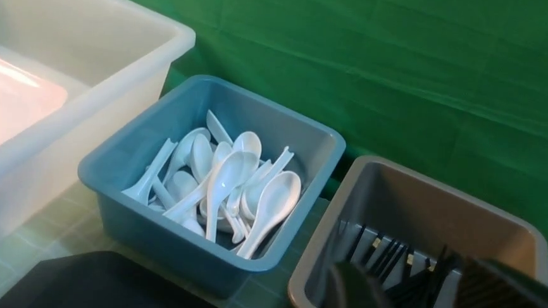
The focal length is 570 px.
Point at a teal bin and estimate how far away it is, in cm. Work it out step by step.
Location: (195, 257)
Endpoints: (123, 127), (299, 227)
Size in pixels = sqrt((299 - 123)^2 + (227 - 127)^2) = 202 px
Physical size: about 22.0 cm
Depth = focal length * physical size / size in pixels = 570 * 22.0 / 202 = 62.1 cm
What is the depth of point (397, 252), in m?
0.696
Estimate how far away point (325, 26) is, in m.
0.697
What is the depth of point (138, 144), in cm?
65.7
